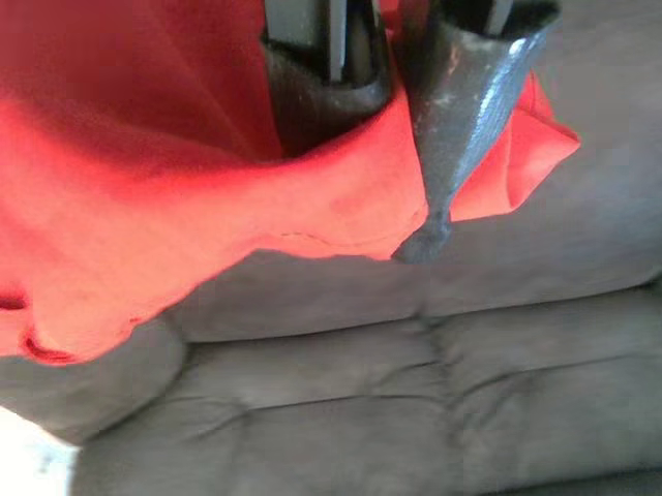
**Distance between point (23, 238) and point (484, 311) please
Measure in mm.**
864mm

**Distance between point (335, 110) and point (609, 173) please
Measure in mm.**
599mm

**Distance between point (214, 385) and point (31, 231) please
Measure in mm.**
804mm

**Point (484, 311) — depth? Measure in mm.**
846mm

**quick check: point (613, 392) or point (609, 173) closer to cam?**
point (609, 173)

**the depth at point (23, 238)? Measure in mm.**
76mm

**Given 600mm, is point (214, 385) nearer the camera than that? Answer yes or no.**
no

